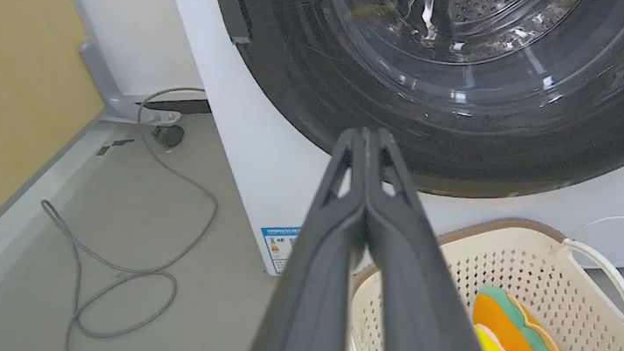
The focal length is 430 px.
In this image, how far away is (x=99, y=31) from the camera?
1058 millimetres

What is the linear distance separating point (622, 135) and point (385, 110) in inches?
9.65

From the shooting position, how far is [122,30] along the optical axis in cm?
104.4

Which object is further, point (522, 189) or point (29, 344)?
point (29, 344)

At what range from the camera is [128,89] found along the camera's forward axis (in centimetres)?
116.0

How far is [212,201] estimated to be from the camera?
923 mm

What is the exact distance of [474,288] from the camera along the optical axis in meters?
0.582

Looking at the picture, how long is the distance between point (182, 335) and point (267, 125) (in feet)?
1.260

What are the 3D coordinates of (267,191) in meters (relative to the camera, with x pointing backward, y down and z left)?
(-0.580, 0.020, 0.059)

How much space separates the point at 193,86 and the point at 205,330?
63.2 centimetres

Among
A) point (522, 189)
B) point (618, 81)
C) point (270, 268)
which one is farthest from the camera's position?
point (270, 268)

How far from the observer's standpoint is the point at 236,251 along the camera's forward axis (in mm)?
812

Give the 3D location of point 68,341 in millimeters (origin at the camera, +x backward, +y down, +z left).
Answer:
(-743, 253, 373)

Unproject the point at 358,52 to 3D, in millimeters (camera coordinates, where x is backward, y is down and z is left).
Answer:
(-437, -129, -46)

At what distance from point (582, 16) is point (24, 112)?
100.1 cm

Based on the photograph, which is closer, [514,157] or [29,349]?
[514,157]

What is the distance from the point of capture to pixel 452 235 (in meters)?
0.551

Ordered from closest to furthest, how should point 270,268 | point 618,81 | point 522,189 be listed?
1. point 618,81
2. point 522,189
3. point 270,268

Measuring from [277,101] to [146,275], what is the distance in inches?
19.93

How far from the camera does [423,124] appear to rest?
44.6cm

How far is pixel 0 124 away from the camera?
0.872 metres

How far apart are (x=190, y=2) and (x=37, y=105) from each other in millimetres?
690

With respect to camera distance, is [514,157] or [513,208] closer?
[514,157]
